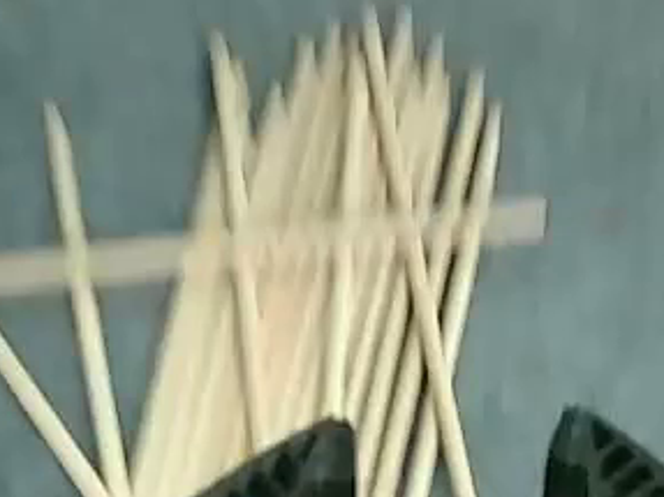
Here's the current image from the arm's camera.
camera depth of point (x=220, y=72) (centimetres):
34.5
depth to point (x=431, y=75) (centimetres):
35.6
lens-to-point (x=170, y=33) distance (centimetres):
34.9
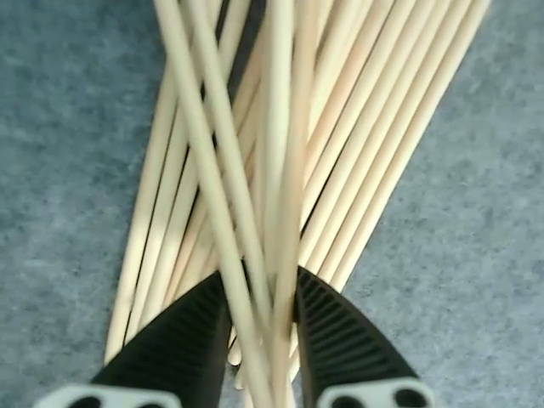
camera depth of point (x=418, y=372) (centimetres):
16.7
depth to point (x=263, y=99) (centimetres):
10.9
lens-to-point (x=186, y=138) distance (centimetres):
12.0
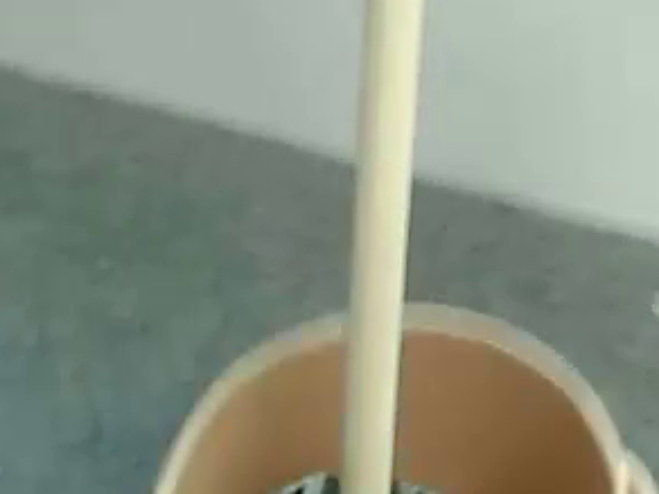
camera depth of point (x=168, y=222) (centimetres):
50.6
depth to point (x=86, y=463) (centimetres):
39.4
lens-to-point (x=493, y=251) distance (centimetres):
46.2
